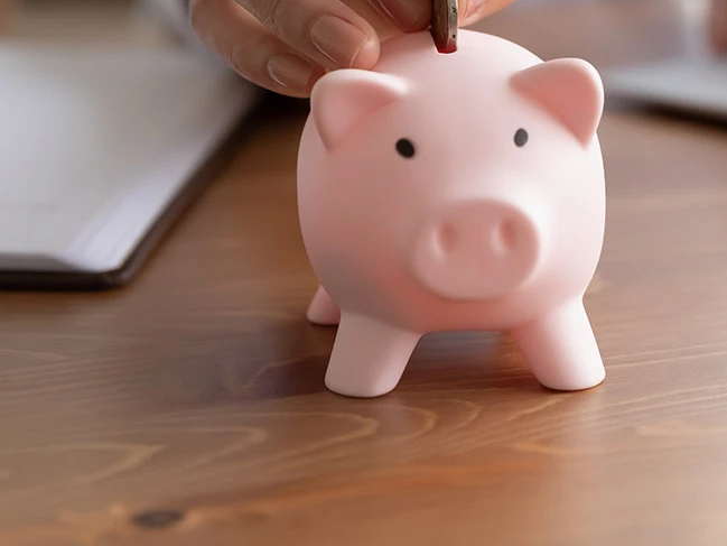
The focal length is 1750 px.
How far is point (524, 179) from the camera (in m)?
0.37
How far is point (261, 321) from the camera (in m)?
0.42
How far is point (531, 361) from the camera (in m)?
0.38
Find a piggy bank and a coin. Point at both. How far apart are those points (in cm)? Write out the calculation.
Piggy bank: at (453, 205), depth ≈ 36.3 cm
Coin: at (444, 10), depth ≈ 38.3 cm
Offset in the image plane ≈ 4.2 cm
Depth offset = 38.3 - 36.3 = 2.0 cm
Total distance = √(offset in the image plane² + depth offset²) = √(4.2² + 2.0²) = 4.7 cm
